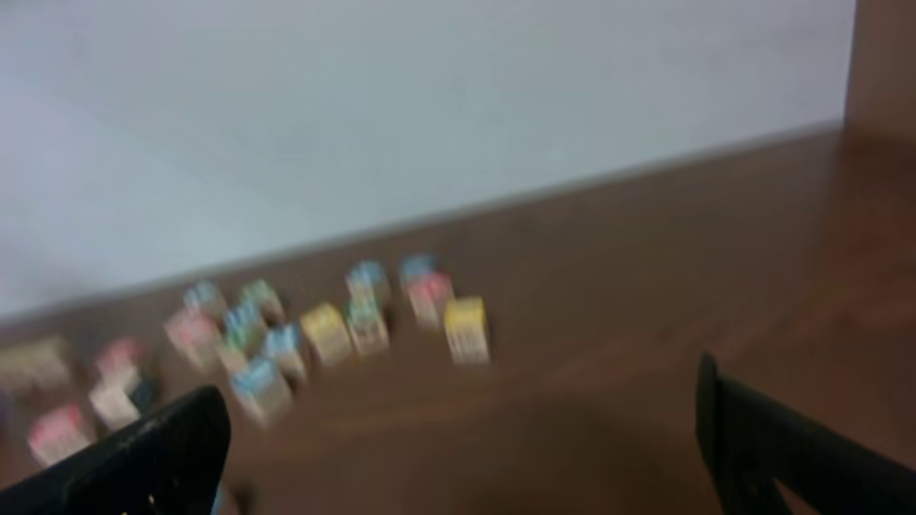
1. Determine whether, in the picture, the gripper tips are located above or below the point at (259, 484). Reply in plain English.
In the picture, the gripper tips are above the point at (259, 484).
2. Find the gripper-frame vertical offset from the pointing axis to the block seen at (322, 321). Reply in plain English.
The up/down move of the end effector in its own frame that lines it up with the block seen at (322, 321) is 150 mm down.
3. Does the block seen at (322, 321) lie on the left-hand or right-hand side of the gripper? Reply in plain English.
Measured against the claw, the block seen at (322, 321) lies left.
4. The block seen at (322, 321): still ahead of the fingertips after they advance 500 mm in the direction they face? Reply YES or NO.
NO
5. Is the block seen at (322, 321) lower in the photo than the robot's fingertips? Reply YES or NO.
NO.
